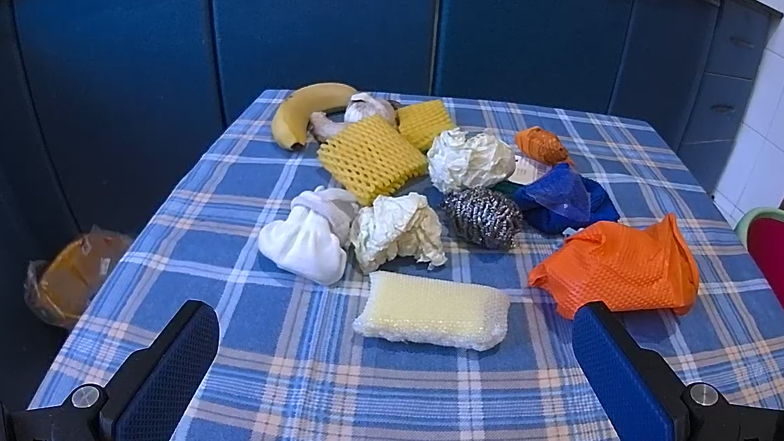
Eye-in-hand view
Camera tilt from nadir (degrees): 51°
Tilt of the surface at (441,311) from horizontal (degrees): 2°
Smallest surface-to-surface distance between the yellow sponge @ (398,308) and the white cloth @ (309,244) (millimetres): 20 mm
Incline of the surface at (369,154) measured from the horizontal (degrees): 17°
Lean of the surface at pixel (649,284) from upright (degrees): 61°
